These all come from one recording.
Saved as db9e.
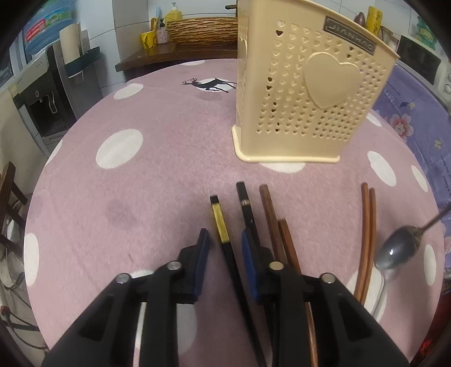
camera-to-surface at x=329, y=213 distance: 14.3 cm.
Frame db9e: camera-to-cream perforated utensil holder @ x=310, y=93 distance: 10.7 cm.
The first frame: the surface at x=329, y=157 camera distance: 17.7 cm.
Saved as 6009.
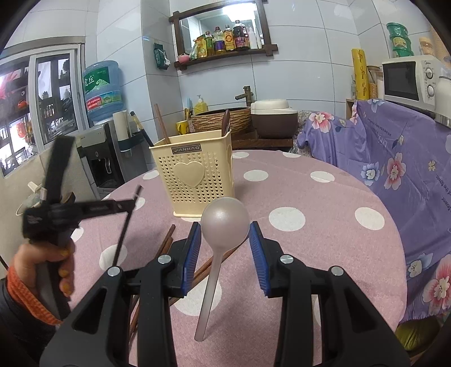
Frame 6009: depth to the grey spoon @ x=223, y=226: 12.4 cm.
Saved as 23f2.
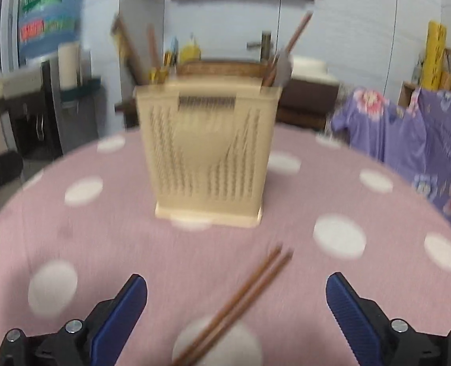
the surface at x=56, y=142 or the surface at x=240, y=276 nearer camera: The surface at x=240, y=276.
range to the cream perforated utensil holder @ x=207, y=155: 24.1 cm.
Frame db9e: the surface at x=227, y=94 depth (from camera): 25.5 cm.
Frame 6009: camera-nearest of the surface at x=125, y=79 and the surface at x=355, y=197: The surface at x=355, y=197.
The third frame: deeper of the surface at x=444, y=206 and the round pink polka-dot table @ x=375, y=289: The surface at x=444, y=206.
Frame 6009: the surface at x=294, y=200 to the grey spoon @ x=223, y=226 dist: 26.3 cm.
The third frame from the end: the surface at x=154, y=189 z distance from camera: 15.1 cm.
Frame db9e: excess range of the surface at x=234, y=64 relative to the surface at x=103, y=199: 22.2 cm.
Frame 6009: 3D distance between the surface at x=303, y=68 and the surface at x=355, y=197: 107.4 cm.
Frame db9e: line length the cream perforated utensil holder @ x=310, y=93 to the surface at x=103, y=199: 20.9 cm.
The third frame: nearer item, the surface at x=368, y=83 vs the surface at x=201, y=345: The surface at x=201, y=345.
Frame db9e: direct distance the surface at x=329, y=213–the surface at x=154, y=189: 16.7 cm.
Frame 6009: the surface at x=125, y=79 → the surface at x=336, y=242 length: 131.9 cm.
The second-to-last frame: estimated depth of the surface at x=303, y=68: 93.0 cm.
